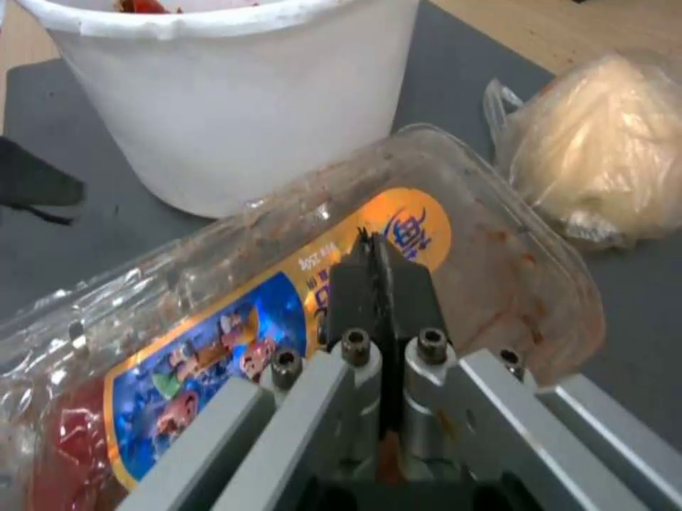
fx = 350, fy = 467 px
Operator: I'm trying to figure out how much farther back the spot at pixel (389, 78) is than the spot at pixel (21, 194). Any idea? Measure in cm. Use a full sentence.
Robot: Measured from the camera, the spot at pixel (389, 78) sits behind the spot at pixel (21, 194) by 5.3 cm.
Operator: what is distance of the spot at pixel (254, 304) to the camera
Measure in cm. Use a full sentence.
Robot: In camera coordinates, the spot at pixel (254, 304) has a depth of 12.5 cm.
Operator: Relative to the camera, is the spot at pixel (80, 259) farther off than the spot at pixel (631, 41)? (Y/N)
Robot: N
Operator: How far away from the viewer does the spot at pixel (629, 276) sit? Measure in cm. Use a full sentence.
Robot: The camera sees the spot at pixel (629, 276) at a depth of 16.7 cm.
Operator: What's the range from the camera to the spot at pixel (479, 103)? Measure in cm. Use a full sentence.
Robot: The range from the camera to the spot at pixel (479, 103) is 25.5 cm.
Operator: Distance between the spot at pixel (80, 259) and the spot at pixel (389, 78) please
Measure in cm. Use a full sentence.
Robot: The distance of the spot at pixel (80, 259) from the spot at pixel (389, 78) is about 18.4 cm.
